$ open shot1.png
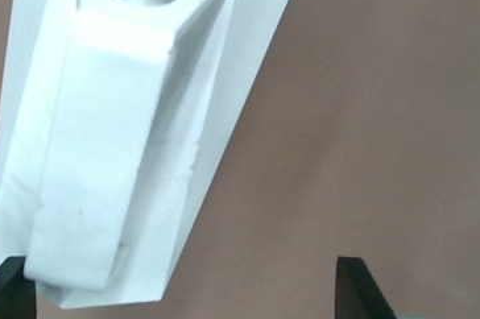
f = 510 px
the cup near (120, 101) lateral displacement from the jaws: 1.4 centimeters to the left
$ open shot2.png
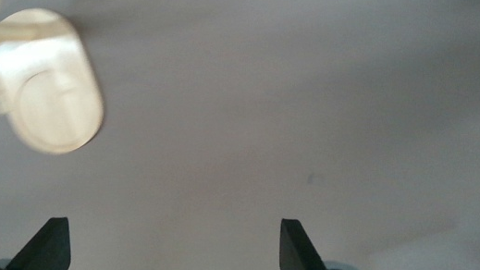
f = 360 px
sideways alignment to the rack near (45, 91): 21.8 centimeters to the left
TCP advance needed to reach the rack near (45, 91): 37.7 centimeters
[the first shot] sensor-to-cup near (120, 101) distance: 12.6 centimeters
